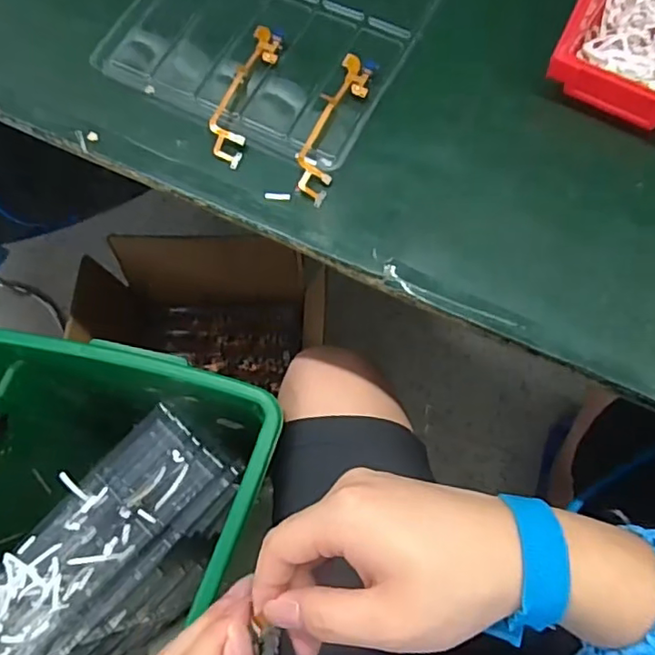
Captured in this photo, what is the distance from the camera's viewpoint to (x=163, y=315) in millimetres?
1133

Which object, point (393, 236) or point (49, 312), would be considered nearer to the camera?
point (393, 236)

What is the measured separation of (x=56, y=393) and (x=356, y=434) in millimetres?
354

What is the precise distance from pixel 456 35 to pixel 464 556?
0.395 meters

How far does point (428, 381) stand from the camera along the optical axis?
1123 millimetres

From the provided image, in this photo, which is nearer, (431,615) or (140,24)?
(431,615)

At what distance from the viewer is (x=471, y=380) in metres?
1.088

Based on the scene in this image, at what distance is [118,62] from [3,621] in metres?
0.478

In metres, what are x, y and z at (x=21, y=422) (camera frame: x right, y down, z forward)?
(-0.331, 0.103, 0.623)

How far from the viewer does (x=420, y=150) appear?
0.427 meters

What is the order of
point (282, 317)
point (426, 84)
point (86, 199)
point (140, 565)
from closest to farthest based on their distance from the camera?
1. point (426, 84)
2. point (140, 565)
3. point (86, 199)
4. point (282, 317)

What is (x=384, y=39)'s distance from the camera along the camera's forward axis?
17.88 inches

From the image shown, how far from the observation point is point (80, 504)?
1.734ft

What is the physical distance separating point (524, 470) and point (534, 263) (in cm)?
78.1

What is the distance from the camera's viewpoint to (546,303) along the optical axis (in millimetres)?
379

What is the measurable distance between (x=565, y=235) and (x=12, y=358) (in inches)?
20.70

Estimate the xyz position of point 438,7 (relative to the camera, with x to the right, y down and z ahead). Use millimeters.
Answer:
(91, -264, 463)

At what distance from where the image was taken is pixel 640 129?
1.373 feet

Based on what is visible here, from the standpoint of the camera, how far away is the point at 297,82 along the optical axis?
44.5 cm

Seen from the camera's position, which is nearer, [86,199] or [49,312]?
[86,199]

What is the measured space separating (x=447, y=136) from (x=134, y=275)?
2.264 feet

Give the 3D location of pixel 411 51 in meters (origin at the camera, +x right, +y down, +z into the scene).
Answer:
(0.066, -0.220, 0.448)

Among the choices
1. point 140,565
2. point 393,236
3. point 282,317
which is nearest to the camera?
point 393,236
